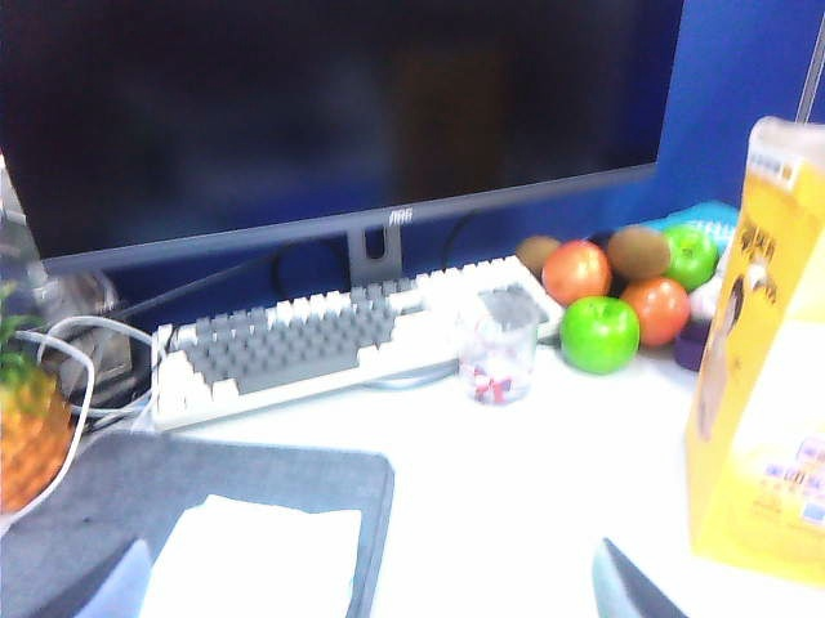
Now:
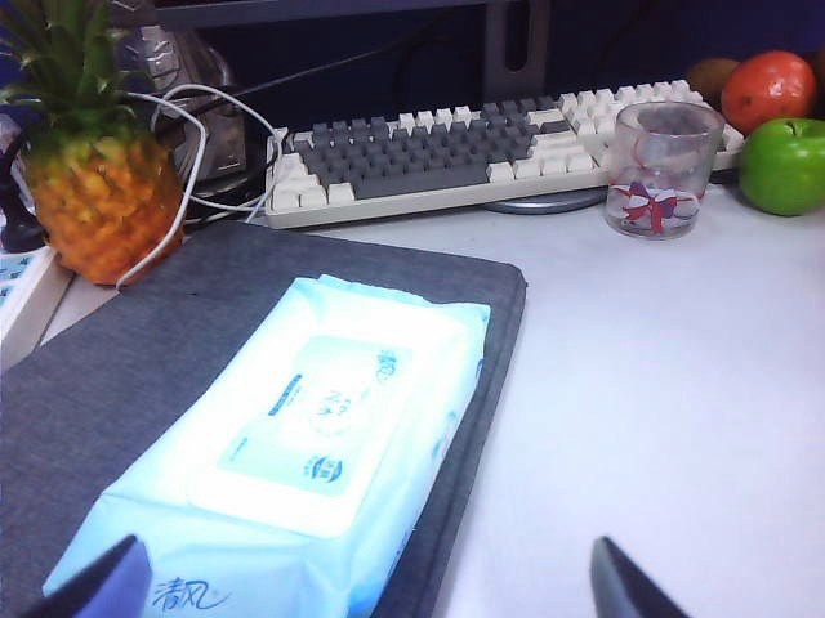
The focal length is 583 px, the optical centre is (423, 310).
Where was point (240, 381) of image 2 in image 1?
out of view
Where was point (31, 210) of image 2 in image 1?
out of view
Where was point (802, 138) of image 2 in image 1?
[602, 317]
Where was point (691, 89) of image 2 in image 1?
[521, 264]
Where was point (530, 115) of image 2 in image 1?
[391, 298]
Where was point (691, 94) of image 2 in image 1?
[521, 269]
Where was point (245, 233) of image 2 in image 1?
[133, 445]
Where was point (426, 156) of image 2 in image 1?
[302, 346]
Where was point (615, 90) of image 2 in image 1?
[461, 268]
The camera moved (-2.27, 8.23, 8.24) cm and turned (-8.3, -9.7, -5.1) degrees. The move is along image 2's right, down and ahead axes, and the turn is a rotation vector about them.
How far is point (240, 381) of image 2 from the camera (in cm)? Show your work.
Same point in image 1: out of view, so can't triangulate
Depth by eye ~ 28.0 cm
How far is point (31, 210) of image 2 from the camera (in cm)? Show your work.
Same point in image 1: out of view, so can't triangulate
Depth by eye ~ 44.6 cm
